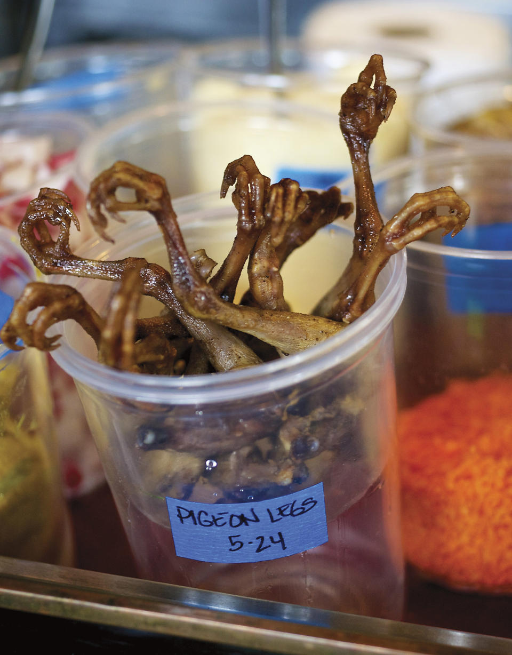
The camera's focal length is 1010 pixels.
What's larger, the plastic container rim near <250, 375> or the clear plastic container near <256, 443>? Reply in plain English.
That's the clear plastic container.
Tell me the actual length of the blue label near <249, 528>. No need to be exact. Reply in plain English.
Best guess, 0.05 m.
What's the range from the camera to the plastic container rim near <250, 375>? No need to be exact. Reply in plain English.
Around 0.30 m.
Measure the width of the clear plastic container near <256, 443> from the image. No need to be exact. Reply in plain English.
Probably around 0.10 m.
